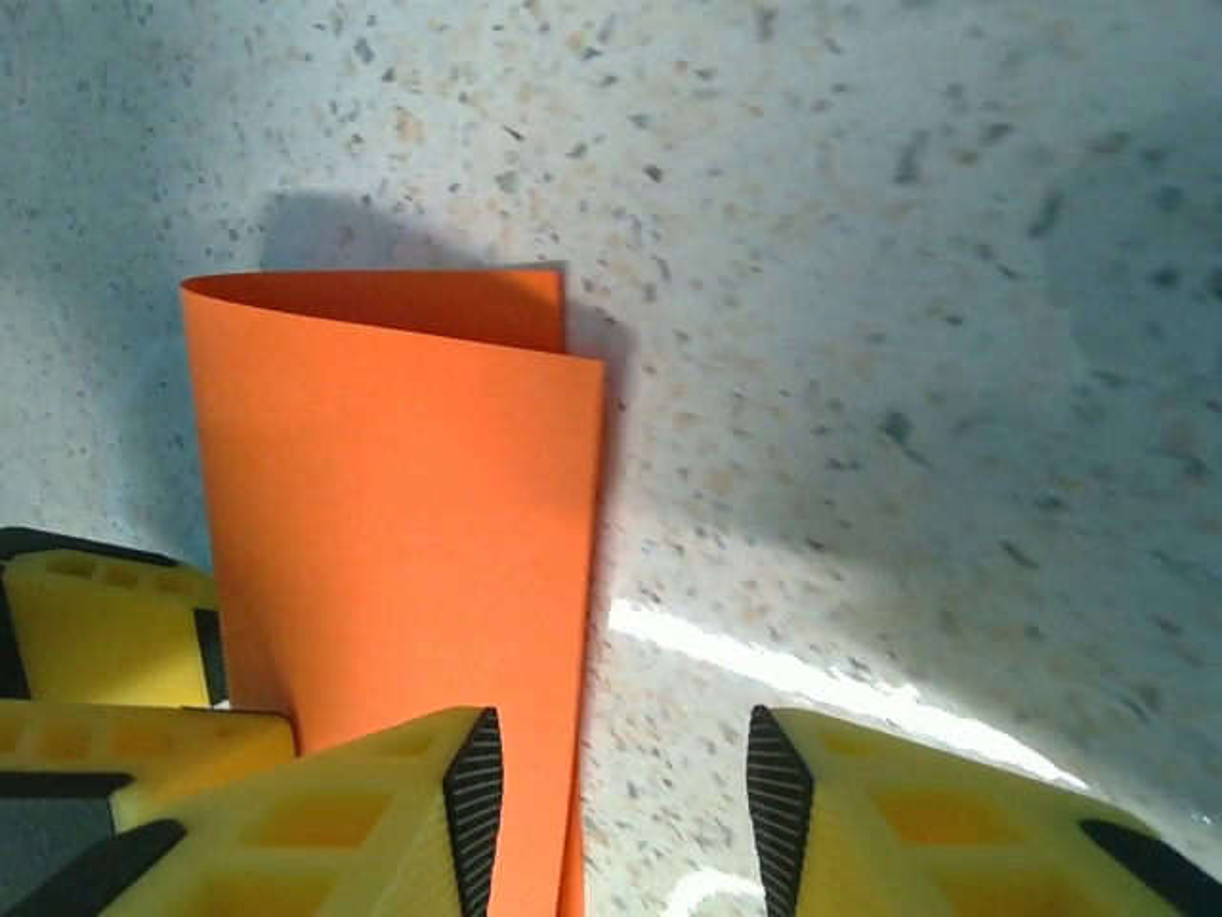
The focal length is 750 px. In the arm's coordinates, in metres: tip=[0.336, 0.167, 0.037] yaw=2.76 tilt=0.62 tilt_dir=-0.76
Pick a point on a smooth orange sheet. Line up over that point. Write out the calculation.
Smooth orange sheet: at (401, 463)
Where the gripper would land: (729, 647)
Offset right in the picture ≈ -0.058 m
Offset up in the picture ≈ 0.025 m
Picture right, in the arm's axes = (cos(yaw), sin(yaw)) = (cos(2.76), sin(2.76)) = (-0.928, 0.372)
Picture up, in the arm's axes = (-sin(yaw), cos(yaw)) = (-0.372, -0.928)
Move = offset right * picture right + offset up * picture up = -0.058 * (-0.928, 0.372) + 0.025 * (-0.372, -0.928) = (0.045, -0.045) m
New position = tip + move = (0.336, 0.167) + (0.045, -0.045) = (0.381, 0.122) m
Distance to move = sqrt(0.045^2 + (-0.045)^2) = 0.064 m
Lined up already (within 0.02 m)? 0.064 >= 0.02, so no
